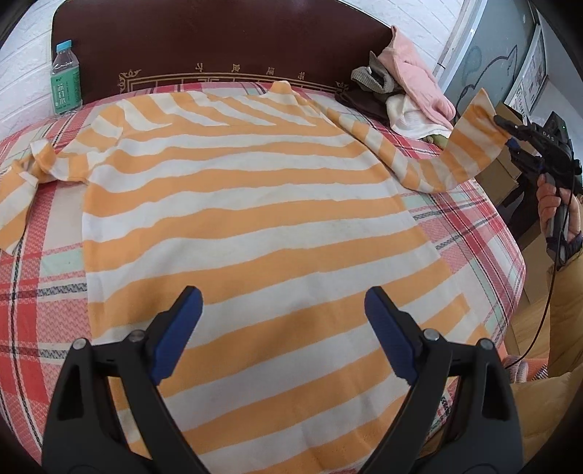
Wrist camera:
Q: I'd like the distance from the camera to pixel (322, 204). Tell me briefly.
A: 21.6 centimetres, roughly.
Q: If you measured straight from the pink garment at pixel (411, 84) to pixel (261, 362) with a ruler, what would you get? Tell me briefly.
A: Roughly 54.3 centimetres.
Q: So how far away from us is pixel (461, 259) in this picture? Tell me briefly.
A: Depth: 23.2 centimetres.
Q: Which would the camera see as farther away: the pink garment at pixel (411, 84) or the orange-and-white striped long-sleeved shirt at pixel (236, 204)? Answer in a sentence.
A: The pink garment lies farther out.
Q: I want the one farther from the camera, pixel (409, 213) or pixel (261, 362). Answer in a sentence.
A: Pixel (409, 213) is the more distant one.
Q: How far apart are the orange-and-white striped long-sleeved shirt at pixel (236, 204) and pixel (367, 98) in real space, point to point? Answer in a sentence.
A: It's about 40.2 centimetres.
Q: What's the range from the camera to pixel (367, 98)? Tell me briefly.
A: Estimated at 39.7 centimetres.
